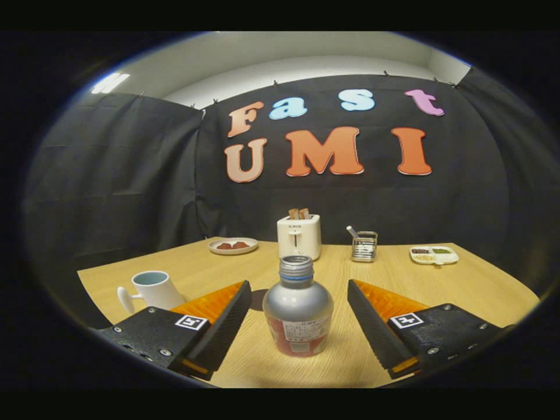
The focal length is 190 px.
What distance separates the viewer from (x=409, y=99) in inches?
27.73

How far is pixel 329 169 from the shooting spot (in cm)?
94.7

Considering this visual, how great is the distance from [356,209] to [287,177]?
41.9 cm

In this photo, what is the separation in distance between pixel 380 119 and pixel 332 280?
0.923 meters

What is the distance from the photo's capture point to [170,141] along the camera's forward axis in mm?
1102

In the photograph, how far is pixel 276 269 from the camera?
595 millimetres

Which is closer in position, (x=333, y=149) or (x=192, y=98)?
(x=333, y=149)

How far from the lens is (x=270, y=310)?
17.7cm

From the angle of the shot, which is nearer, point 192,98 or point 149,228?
point 149,228

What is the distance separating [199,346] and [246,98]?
1459mm

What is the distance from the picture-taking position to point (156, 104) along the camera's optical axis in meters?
0.933

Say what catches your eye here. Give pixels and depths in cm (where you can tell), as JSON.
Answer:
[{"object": "wire holder", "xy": [364, 245]}, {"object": "bottle", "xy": [298, 312], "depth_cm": 16.5}, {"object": "divided dish", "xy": [434, 254], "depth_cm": 48.4}, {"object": "white toaster", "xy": [299, 235], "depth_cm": 64.3}, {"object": "white cup", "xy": [154, 289], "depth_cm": 27.6}, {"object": "small plate", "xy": [233, 246]}]

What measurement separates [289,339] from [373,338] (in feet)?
0.453

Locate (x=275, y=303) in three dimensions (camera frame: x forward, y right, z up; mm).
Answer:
(177, -6, -111)

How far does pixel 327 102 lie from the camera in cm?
90.6

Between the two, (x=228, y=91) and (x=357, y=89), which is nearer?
(x=357, y=89)

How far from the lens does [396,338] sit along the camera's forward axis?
0.057 m

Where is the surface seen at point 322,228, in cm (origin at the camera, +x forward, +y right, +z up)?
(98.7, 22.6, -11.1)
